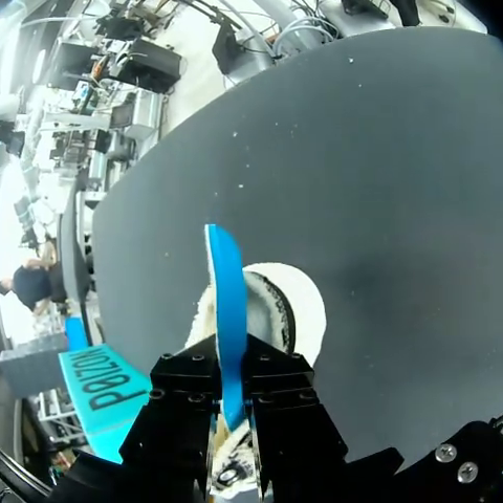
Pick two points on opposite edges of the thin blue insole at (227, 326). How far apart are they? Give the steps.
Physical span ≈ 1.3 cm
Opposite edges: (216, 328), (246, 325)
Span in the image = sqrt((246 - 216)^2 + (328 - 325)^2) = 30 px
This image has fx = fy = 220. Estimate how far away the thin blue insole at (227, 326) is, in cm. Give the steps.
Distance = focal length * physical span / span in the image = 220 * 1.3 / 30 = 9.5 cm
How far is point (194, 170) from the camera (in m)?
0.221
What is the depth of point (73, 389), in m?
0.273
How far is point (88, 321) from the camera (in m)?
1.046
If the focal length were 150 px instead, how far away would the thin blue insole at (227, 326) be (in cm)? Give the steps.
Distance = focal length * physical span / span in the image = 150 * 1.3 / 30 = 6.5 cm
